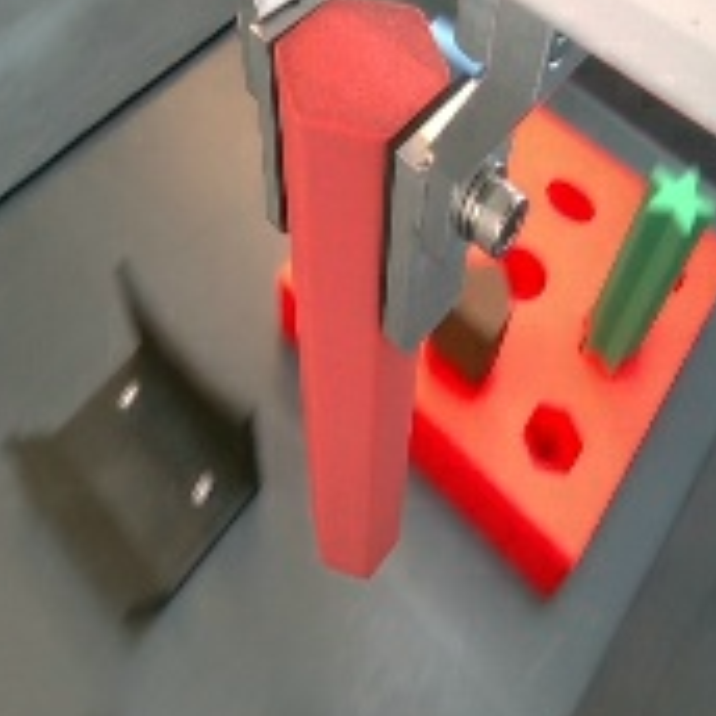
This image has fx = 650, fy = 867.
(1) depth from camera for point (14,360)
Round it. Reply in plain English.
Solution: From the look of it, point (14,360) is 45 cm from the camera.
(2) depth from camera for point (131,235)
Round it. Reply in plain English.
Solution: From the look of it, point (131,235) is 51 cm from the camera.
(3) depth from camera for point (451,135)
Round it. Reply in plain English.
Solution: From the look of it, point (451,135) is 11 cm from the camera.
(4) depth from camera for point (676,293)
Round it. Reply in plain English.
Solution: From the look of it, point (676,293) is 45 cm from the camera.
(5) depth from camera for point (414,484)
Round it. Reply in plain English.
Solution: From the look of it, point (414,484) is 43 cm from the camera.
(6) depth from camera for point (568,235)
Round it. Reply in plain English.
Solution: From the look of it, point (568,235) is 46 cm from the camera.
